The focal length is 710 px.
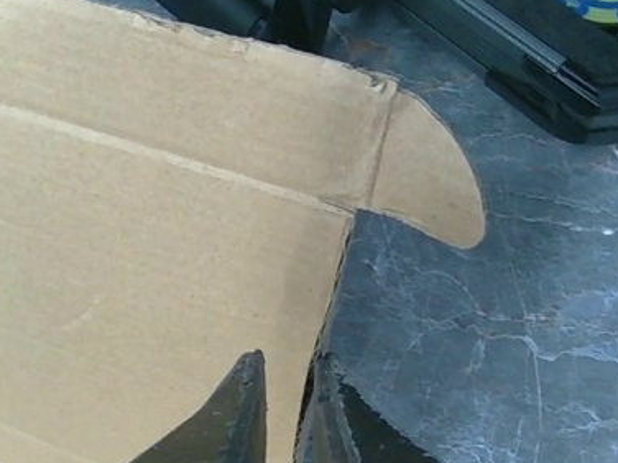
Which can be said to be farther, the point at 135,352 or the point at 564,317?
the point at 564,317

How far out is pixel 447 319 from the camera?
245mm

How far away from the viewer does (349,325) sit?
0.830 feet

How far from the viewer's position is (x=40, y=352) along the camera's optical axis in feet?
0.692

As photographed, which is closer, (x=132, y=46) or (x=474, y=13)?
(x=132, y=46)

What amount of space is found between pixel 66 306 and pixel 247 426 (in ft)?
0.350

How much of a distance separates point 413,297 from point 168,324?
0.327 feet

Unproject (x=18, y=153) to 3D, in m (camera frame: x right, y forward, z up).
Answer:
(-0.068, 0.167, 0.018)

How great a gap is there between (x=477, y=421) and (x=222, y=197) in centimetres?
13.3

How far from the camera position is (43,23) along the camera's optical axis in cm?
14.6

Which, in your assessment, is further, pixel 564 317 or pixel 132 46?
pixel 564 317

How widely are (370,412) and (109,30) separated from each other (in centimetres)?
9.0

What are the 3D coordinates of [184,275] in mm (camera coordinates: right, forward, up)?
(-30, 169, -11)

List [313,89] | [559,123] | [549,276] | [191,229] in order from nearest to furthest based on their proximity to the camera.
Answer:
[313,89] < [191,229] < [559,123] < [549,276]

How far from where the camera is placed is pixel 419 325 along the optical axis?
0.810ft

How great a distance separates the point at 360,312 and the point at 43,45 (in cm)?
14.4

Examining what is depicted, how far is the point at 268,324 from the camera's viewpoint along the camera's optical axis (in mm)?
166

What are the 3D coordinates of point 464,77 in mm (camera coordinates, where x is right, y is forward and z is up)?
(55, 259, 54)

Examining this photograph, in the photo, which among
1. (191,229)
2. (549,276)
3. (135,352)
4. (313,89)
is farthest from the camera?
(549,276)

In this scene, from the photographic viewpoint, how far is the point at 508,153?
0.822 ft

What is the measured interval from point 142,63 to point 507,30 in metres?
0.105

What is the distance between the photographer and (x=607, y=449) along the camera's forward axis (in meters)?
0.225

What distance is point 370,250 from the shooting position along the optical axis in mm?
257
